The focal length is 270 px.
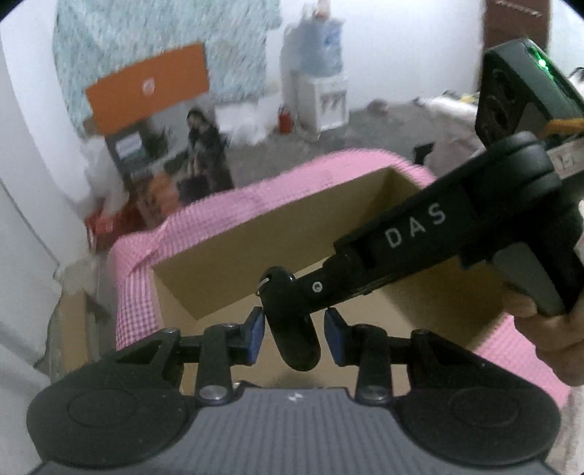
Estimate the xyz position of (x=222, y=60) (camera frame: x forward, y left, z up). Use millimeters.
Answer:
(1296, 435, 1134)

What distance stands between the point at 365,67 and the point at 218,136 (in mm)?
1396

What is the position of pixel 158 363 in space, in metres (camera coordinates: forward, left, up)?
(0.069, 0.040, -0.033)

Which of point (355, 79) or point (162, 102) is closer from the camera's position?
point (162, 102)

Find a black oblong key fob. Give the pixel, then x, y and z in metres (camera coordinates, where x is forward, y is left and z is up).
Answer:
(296,329), at (0.135, 0.000, -0.040)

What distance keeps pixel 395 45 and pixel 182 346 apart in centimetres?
236.9

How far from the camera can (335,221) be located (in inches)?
13.10

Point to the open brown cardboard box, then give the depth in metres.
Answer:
[277, 234], 0.300 metres

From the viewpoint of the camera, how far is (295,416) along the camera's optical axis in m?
0.054

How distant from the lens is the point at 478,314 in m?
0.253

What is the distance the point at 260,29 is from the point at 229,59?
0.900ft

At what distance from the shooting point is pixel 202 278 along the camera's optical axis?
28.5cm

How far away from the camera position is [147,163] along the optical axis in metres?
0.906

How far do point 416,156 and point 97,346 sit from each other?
47.45 inches

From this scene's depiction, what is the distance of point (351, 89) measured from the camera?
5.761 feet

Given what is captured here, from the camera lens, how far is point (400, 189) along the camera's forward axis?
316mm

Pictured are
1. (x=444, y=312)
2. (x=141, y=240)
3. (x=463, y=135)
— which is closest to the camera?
(x=444, y=312)

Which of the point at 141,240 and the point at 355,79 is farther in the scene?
the point at 355,79

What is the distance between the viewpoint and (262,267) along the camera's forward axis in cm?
32.1
